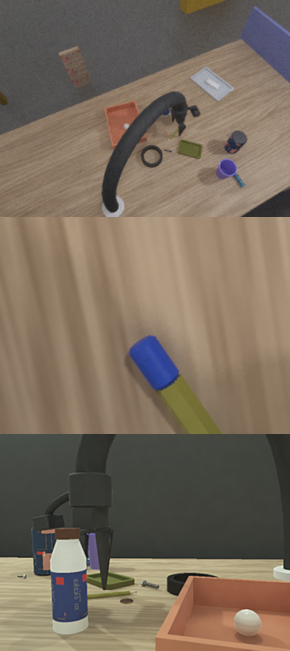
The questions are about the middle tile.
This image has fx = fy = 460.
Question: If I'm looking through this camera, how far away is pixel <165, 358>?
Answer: roughly 4.7in

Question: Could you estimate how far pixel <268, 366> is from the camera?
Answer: roughly 4.8in

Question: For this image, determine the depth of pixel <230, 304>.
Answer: roughly 4.7in

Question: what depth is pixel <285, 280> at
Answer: roughly 4.6in

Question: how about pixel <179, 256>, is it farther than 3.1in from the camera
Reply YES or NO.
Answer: YES

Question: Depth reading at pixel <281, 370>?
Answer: roughly 4.8in

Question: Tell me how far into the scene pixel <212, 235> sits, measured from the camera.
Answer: roughly 4.6in

